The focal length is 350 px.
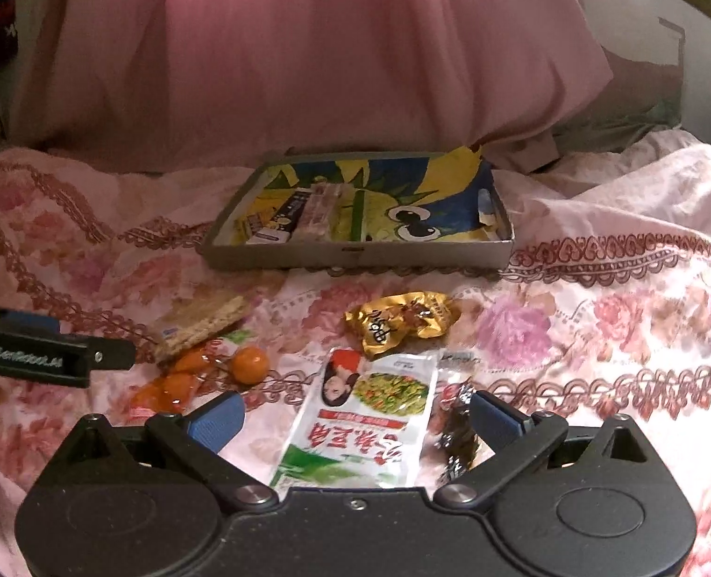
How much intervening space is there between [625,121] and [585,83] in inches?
10.08

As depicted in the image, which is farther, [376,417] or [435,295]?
[435,295]

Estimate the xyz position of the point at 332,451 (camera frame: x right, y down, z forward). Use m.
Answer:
(-0.016, 0.112, 0.222)

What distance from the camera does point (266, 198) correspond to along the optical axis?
51.6 cm

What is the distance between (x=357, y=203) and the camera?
44.4 cm

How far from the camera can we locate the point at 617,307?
29.5 centimetres

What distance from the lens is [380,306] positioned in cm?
32.6

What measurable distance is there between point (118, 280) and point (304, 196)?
0.295 m

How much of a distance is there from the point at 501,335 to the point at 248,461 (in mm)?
231

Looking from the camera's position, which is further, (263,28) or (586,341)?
(263,28)

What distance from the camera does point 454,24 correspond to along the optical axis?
42.2cm

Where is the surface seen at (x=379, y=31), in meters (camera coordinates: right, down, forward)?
(0.041, -0.460, 0.499)

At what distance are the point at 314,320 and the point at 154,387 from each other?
16.3 centimetres

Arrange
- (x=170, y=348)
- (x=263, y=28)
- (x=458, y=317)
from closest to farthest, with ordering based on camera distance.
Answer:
1. (x=170, y=348)
2. (x=458, y=317)
3. (x=263, y=28)

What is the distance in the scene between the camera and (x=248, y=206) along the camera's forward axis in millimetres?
493

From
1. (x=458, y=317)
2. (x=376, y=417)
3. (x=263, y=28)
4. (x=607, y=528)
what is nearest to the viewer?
(x=607, y=528)

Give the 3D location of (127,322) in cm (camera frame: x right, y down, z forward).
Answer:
(-26.5, 3.5, 34.2)

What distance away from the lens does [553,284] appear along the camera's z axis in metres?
0.330

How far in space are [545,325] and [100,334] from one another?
0.469 meters

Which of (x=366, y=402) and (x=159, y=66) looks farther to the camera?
(x=159, y=66)

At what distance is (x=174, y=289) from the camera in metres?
0.379

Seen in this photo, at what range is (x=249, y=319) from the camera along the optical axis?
0.338 meters

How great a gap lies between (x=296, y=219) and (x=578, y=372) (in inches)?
14.05
